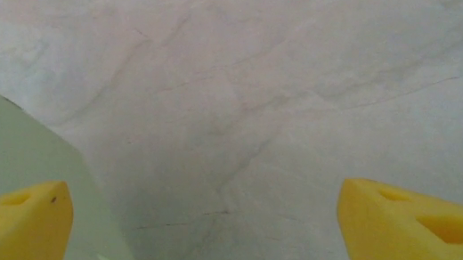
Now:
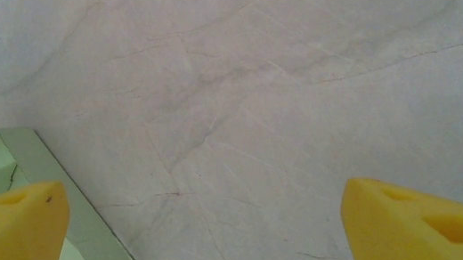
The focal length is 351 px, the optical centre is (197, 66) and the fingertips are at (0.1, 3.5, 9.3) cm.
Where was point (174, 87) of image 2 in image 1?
[220, 114]
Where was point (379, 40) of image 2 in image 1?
[406, 69]
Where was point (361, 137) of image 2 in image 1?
[395, 155]
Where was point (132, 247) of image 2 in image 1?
out of view
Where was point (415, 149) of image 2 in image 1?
[447, 165]
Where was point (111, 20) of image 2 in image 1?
[160, 56]
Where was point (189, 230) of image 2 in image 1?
[238, 246]
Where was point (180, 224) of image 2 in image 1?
[229, 241]
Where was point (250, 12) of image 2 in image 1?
[287, 47]
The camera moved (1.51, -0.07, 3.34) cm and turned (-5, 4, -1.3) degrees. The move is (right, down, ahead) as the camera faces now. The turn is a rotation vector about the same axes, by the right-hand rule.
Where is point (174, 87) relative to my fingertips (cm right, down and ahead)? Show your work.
Match in image 1: (220, 114)
Lens distortion: small
With the camera's turn undone = (220, 114) rotated by (5, -4, 1.3) degrees = (195, 83)
Shift in x = 195 - 174 = 21 px
Pixels from centre = 195 - 197 = -2 px
Depth = (focal length × move right - pixels from centre × move ahead) / shift = (351 × 1.51 - (-2) × 3.34) / 21 = (530.01 - (-6.68)) / 21 = 536.69 / 21 = 25.6 cm
Right of the camera = (x - centre x) × depth / focal length = (174 - 197) × 25.6 / 351 = -1.7 cm
Down from the camera = (y - centre y) × depth / focal length = (87 - 66) × 25.6 / 351 = 1.5 cm
Offset = (right, down, depth) - fingertips = (-1.7, 1.5, 25.6) - (0.1, 3.5, 9.3) = (-1.8, -2.0, 16.3) cm
If I closed now, would that point be between the fingertips? no
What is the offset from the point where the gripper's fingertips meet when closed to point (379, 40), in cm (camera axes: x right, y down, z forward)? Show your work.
Match in image 1: (406, 69)
Lens distortion: small
With the camera's turn undone = (406, 69) rotated by (5, -4, 1.3) degrees = (375, 43)
Shift in x = 375 - 379 = -4 px, too small to triangulate
Depth by eye ≈ 18.8 cm
Right of the camera = (x - centre x) × depth / focal length = (379 - 197) × 18.8 / 351 = 9.7 cm
Down from the camera = (y - centre y) × depth / focal length = (40 - 66) × 18.8 / 351 = -1.4 cm
Offset = (right, down, depth) - fingertips = (9.7, -1.4, 18.8) - (0.1, 3.5, 9.3) = (9.6, -4.9, 9.5) cm
If I closed now, would that point be between the fingertips? no
